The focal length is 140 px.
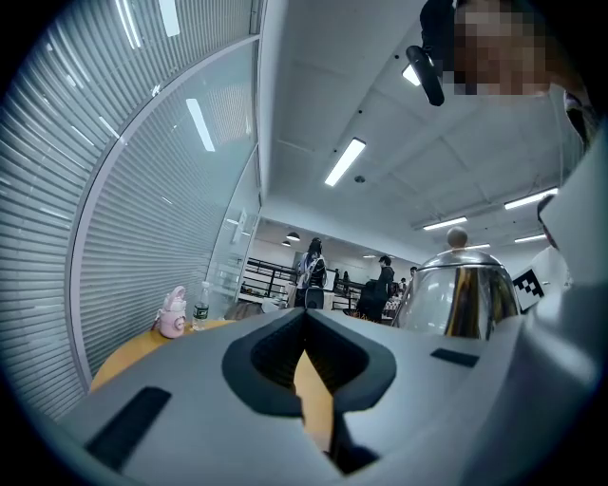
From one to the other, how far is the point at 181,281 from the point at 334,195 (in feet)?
13.404

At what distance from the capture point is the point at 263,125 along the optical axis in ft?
4.576

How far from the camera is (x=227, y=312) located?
2.336 metres

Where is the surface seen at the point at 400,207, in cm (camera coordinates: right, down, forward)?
(305.1, -102.6, 397.7)

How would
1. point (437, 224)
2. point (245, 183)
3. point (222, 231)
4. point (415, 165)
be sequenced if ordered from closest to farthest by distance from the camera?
point (222, 231) < point (245, 183) < point (415, 165) < point (437, 224)

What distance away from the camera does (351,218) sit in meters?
4.171

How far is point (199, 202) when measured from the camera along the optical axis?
0.779 metres

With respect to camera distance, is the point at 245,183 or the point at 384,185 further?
the point at 384,185

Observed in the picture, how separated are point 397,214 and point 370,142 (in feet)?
9.957

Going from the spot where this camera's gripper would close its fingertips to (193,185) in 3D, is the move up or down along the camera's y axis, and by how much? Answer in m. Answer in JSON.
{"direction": "up", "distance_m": 0.361}

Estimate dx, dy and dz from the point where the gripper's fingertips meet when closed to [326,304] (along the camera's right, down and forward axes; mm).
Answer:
(414, 1157, 2422)

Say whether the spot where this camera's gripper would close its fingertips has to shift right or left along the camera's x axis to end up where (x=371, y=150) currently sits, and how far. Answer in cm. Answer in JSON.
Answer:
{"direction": "right", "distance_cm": 141.6}

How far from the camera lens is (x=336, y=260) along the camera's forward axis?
5940 millimetres

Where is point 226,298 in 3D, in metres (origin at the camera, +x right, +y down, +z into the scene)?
(-1.261, 0.963, 2.083)

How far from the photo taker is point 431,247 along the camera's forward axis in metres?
4.969

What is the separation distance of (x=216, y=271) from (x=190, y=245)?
68.2cm

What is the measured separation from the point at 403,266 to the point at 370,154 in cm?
458.7

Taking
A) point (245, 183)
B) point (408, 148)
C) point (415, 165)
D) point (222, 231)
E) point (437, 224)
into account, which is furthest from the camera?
point (437, 224)

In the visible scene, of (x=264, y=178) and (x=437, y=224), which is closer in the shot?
(x=264, y=178)

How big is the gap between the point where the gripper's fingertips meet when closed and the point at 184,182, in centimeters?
85.3

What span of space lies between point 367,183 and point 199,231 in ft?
12.696

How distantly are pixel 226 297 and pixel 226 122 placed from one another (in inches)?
91.87

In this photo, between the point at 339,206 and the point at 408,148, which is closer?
the point at 408,148

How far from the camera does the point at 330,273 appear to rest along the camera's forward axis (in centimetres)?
283.7

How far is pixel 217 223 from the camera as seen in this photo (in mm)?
1139

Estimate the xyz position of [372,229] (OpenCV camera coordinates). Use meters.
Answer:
(2.208, -0.339, 4.316)

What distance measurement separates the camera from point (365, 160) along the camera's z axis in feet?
9.380
